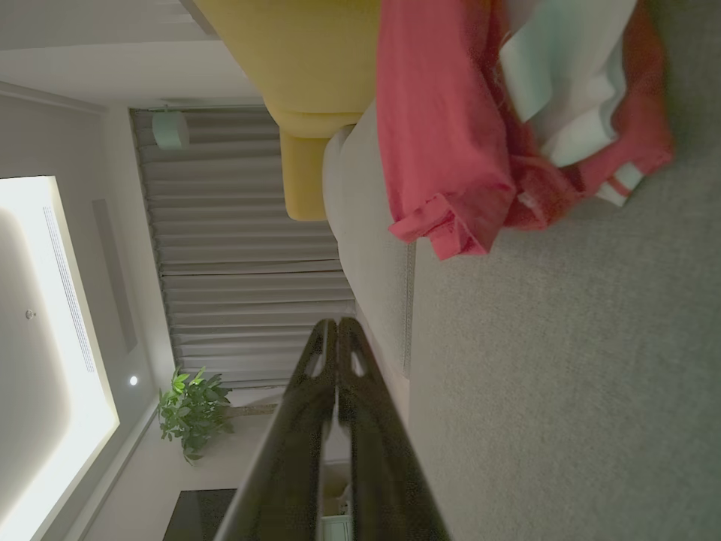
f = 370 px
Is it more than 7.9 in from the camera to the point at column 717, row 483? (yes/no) no
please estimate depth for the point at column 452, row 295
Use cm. It's 27.4 cm away.
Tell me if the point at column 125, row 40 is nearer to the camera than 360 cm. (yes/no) yes
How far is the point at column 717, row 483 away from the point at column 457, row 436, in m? Roughly 0.176 m.
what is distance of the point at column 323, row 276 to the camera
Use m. 3.919 m, roughly.
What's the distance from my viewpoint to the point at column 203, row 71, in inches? Close to 82.0 in.
